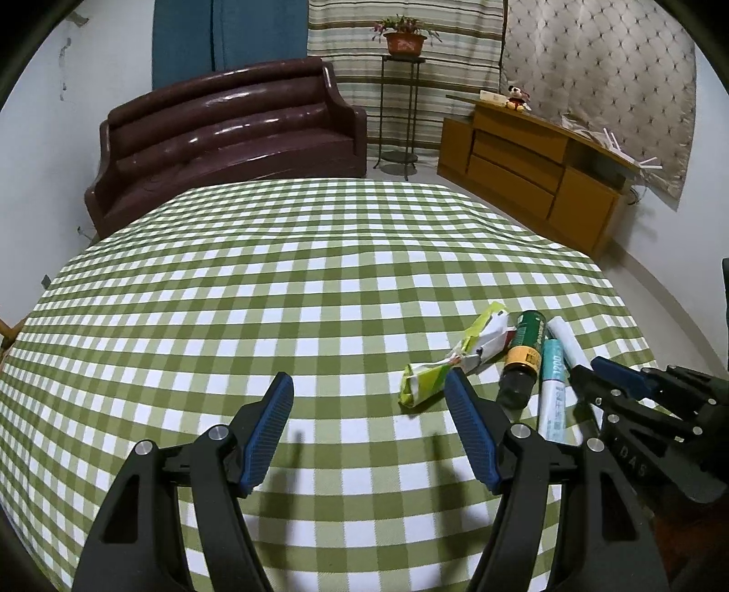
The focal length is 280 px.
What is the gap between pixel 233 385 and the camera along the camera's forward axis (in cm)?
15.5

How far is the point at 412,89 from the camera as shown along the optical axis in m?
1.580

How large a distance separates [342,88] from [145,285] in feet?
7.559

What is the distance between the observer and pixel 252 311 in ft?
0.650

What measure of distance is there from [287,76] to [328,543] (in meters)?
2.413

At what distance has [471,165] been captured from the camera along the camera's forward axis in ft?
5.416

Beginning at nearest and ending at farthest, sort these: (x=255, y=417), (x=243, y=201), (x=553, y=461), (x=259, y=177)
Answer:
(x=553, y=461)
(x=255, y=417)
(x=243, y=201)
(x=259, y=177)

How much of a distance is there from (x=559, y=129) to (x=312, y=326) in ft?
5.115

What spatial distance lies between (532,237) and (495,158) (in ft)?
5.003

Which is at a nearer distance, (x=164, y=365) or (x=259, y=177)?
(x=164, y=365)

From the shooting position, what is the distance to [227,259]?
24.3cm

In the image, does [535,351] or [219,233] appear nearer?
[535,351]

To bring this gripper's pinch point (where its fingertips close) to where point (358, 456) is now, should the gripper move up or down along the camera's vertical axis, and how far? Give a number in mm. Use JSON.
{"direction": "down", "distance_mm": 43}

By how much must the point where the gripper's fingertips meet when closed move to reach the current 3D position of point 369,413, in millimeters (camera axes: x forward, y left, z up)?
(17, 0, -25)

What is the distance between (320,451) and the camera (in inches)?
5.15

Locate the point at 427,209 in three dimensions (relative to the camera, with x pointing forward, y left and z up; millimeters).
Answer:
(352, -78, 129)

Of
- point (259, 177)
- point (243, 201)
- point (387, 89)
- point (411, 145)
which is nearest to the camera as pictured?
point (243, 201)

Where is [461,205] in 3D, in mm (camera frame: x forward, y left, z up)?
(369, -133, 146)

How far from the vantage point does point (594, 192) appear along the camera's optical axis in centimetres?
97.4

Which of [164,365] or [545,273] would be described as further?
[545,273]

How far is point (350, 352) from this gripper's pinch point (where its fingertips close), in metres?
0.048

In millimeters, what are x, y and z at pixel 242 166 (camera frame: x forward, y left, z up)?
(1326, 717, 792)

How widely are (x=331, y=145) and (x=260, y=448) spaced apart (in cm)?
182.6

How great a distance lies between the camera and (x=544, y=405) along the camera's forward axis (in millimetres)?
143

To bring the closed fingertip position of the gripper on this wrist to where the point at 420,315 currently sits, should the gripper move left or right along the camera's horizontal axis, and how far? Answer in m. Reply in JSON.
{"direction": "right", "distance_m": 0.037}

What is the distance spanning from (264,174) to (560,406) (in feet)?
5.641

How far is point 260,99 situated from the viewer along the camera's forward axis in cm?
151.0
